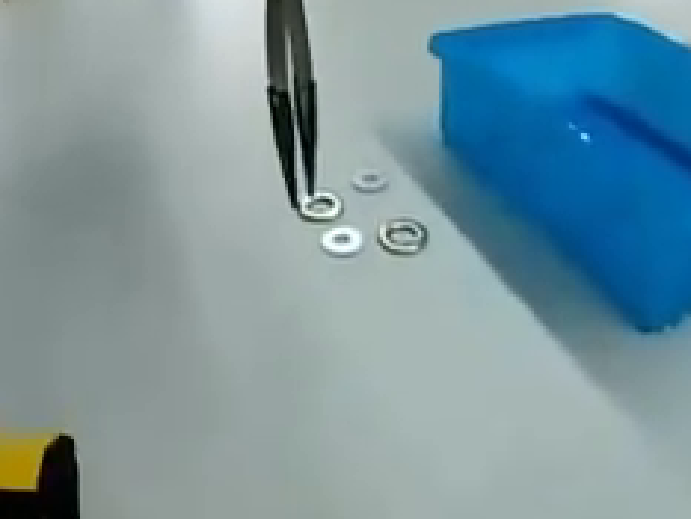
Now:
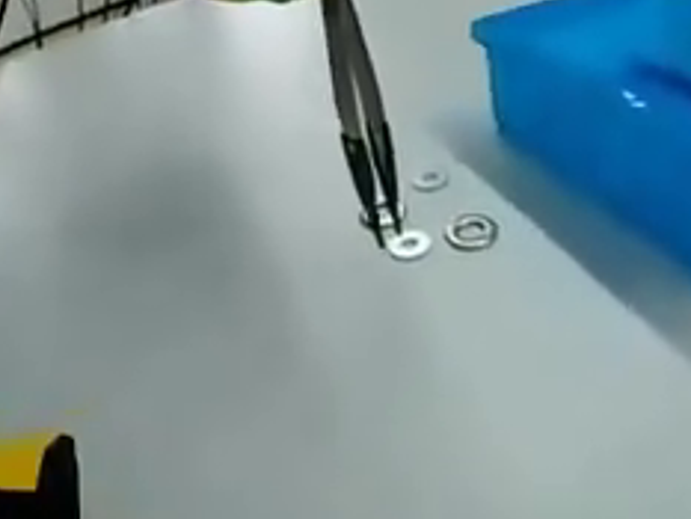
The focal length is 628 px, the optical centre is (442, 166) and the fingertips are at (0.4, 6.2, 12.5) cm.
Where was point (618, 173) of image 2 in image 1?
[554, 199]
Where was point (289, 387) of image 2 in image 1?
[209, 367]
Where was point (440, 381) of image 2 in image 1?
[357, 378]
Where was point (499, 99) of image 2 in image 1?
[448, 113]
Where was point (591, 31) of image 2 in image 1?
[547, 58]
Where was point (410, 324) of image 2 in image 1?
[334, 322]
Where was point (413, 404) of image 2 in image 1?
[329, 398]
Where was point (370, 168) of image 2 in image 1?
[292, 127]
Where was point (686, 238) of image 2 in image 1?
[612, 270]
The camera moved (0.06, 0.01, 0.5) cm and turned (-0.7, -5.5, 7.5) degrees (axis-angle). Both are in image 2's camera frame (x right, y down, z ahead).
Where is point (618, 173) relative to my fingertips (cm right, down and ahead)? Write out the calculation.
Match in image 1: (554, 199)
Lens distortion: small
With the camera's turn undone = (554, 199) rotated by (0.7, 5.5, -7.5) degrees = (620, 173)
Shift in x = 620 - 618 = 2 px, too small to triangulate
Depth ~ 22.2 cm
Right of the camera ~ 6.4 cm
Down from the camera ~ 0.3 cm
Offset = (right, down, depth) - fingertips = (6.4, 0.3, 22.2) - (0.4, 6.2, 12.5) = (6.0, -5.9, 9.7) cm
Is that point where the fingertips would close? no
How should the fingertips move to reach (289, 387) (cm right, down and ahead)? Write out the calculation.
Match in image 1: (209, 367)
Lens distortion: too large to triangulate
Depth ~ 18.2 cm
Right of the camera ~ -4.7 cm
Down from the camera ~ 6.8 cm
Offset = (right, down, depth) - fingertips = (-4.7, 6.8, 18.2) - (0.4, 6.2, 12.5) = (-5.1, 0.6, 5.7) cm
Is that point where the fingertips would close? no
